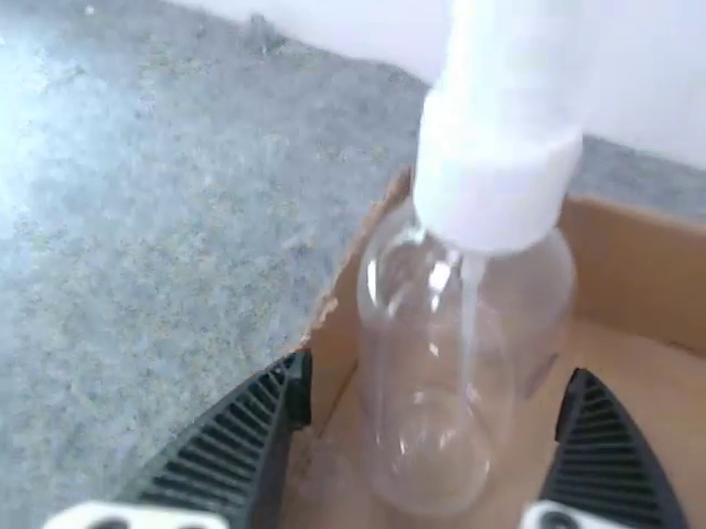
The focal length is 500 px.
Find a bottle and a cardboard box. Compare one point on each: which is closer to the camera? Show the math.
Bottle: pixel (467, 276), depth: about 8.9 cm
Cardboard box: pixel (638, 325), depth: about 19.2 cm
Depths: 8.9 < 19.2
Answer: bottle
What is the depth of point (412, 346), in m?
0.105
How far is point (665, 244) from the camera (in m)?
0.163
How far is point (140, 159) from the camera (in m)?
0.277
